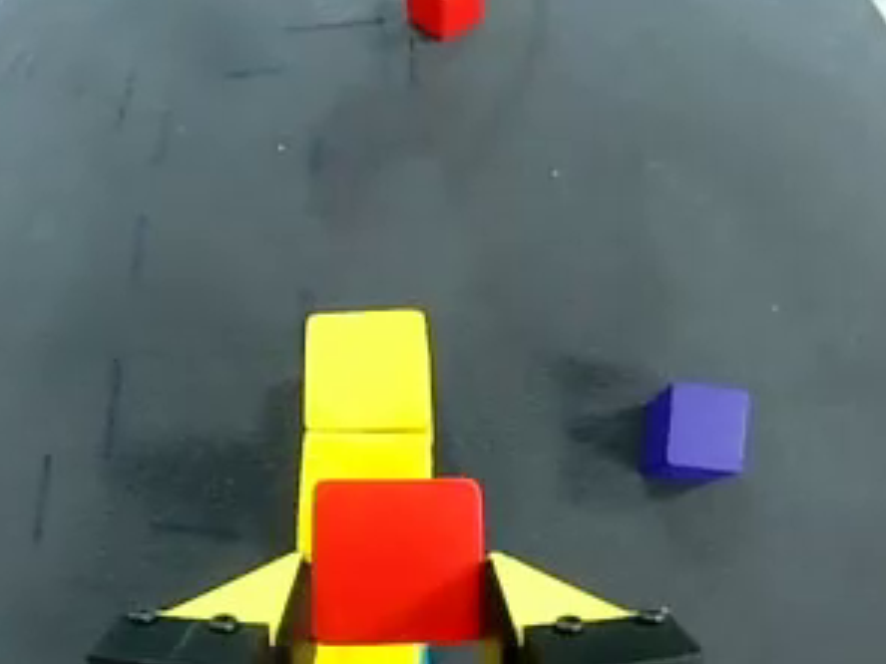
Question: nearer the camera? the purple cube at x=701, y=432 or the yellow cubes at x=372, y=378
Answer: the yellow cubes

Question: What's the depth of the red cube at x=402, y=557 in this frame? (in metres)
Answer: 0.105 m

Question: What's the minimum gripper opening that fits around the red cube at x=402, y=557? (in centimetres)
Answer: 3.1 cm

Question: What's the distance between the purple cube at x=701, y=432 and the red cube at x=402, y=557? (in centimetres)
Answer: 14.0 cm

